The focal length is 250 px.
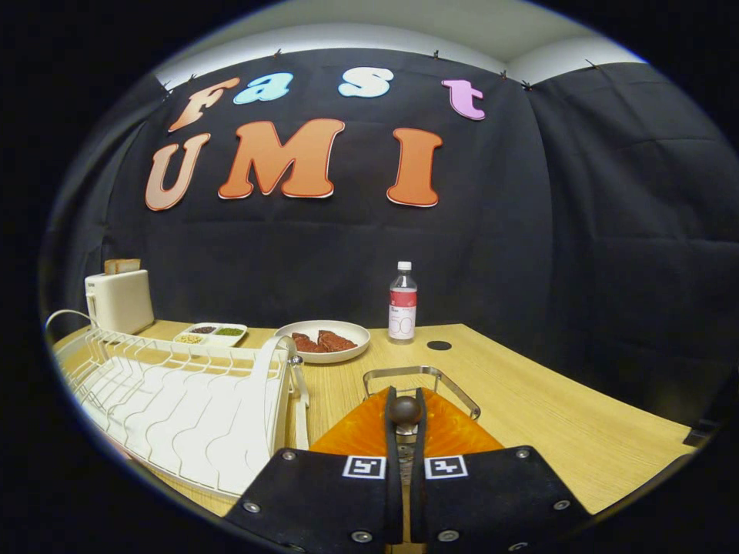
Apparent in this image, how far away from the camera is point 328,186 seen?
0.649 metres

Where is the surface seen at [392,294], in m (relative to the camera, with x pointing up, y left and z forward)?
(-0.041, -0.046, 0.514)

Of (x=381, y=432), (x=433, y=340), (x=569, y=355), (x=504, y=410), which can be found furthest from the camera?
(x=569, y=355)

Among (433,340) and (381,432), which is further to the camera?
(433,340)

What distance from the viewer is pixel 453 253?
2.307 ft

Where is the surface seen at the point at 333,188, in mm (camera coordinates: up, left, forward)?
(280, 104, 652)

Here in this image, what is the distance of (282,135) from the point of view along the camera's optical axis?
61.4 centimetres

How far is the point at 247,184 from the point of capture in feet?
2.040

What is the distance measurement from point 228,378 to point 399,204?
0.621m

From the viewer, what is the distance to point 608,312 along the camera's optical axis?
48.1 cm

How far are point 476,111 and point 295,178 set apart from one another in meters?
0.684

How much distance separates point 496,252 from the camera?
0.700 metres

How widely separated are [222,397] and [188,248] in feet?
1.938

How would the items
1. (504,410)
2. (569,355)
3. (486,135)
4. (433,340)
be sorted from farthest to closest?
(486,135)
(569,355)
(433,340)
(504,410)

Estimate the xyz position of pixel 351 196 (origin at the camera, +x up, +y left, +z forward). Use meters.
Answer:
(0.252, 0.055, 0.660)

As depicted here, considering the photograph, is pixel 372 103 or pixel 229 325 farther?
pixel 372 103

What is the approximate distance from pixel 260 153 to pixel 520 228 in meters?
0.845

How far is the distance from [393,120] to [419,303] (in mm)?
661

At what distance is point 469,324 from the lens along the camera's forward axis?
72.6 cm

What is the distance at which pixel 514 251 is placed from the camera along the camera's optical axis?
689 millimetres

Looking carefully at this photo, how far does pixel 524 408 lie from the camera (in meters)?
0.224

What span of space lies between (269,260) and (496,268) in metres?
0.665

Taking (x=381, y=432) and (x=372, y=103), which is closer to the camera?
(x=381, y=432)
